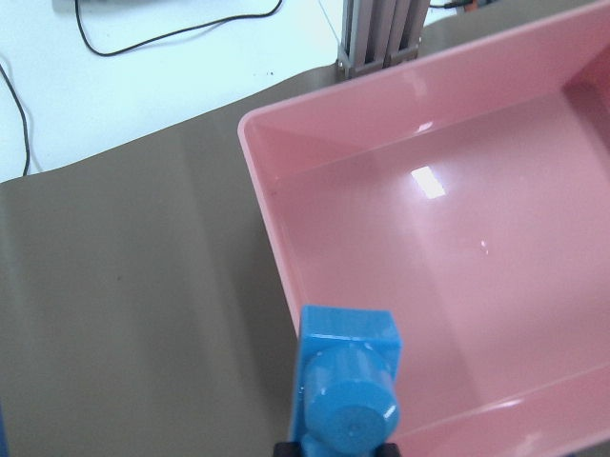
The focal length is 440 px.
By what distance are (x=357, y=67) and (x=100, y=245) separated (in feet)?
0.877

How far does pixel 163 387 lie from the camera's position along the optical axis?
0.349 metres

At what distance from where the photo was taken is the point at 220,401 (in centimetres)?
34.4

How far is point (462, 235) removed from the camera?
36.5 centimetres

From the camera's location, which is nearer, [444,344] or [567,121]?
[444,344]

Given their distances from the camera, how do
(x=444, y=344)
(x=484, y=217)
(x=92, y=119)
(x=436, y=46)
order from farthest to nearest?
(x=92, y=119) > (x=436, y=46) > (x=484, y=217) > (x=444, y=344)

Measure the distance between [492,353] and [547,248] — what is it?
98 mm

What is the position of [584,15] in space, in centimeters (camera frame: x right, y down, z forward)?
(18.9, -14.6, 29.7)

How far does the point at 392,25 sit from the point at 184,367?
315mm

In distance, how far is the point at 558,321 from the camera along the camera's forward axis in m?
0.345

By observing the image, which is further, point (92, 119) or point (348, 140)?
point (92, 119)

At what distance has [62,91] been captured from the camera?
543 millimetres

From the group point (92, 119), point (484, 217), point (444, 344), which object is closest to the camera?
point (444, 344)

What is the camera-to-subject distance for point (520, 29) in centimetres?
29.3

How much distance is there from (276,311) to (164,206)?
0.444 ft

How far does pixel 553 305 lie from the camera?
349 mm

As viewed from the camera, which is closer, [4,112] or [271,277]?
[271,277]

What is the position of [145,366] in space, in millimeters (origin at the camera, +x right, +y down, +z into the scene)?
(-128, 108, 354)

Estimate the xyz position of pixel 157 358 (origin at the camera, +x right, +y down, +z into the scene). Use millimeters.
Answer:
(-118, 102, 355)

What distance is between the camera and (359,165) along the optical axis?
384 mm

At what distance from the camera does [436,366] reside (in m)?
0.341

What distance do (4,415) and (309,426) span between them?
332 mm

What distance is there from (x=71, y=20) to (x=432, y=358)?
0.589 meters
